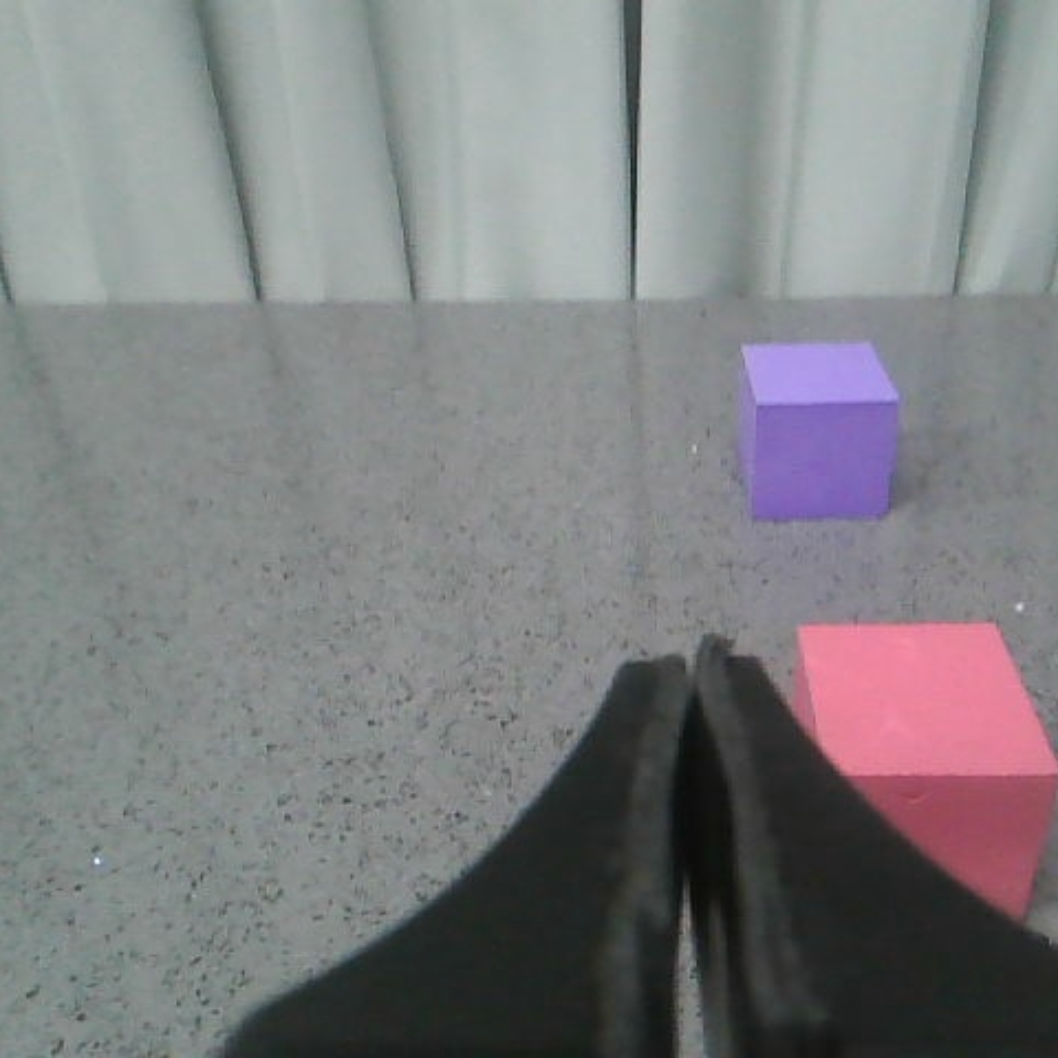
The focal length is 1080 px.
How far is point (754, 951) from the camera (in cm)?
6.3
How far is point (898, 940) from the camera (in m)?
0.06
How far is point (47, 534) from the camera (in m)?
0.46
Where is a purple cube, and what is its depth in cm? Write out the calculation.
Location: (821, 406)
Endpoints: (817, 345), (820, 517)
Size in the image = sqrt((820 - 817)^2 + (517 - 345)^2) = 172 px
True size ≈ 7.8 cm
Depth = focal length * true size / size in the image = 1080 * 7.8 / 172 = 49.0 cm
